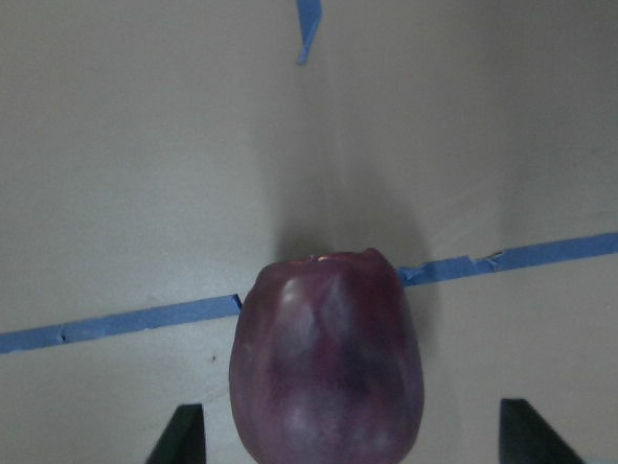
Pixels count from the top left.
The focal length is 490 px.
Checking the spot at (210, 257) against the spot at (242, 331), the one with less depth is the spot at (242, 331).
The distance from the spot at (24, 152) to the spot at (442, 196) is 18.5 cm.
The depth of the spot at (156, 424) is 23.6 cm.
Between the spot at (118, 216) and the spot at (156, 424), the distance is 10.3 cm.
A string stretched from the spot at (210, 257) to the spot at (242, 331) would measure 4.7 cm.
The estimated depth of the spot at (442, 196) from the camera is 21.6 cm.
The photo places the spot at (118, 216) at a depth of 21.8 cm.
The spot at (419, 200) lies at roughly 21.7 cm from the camera.
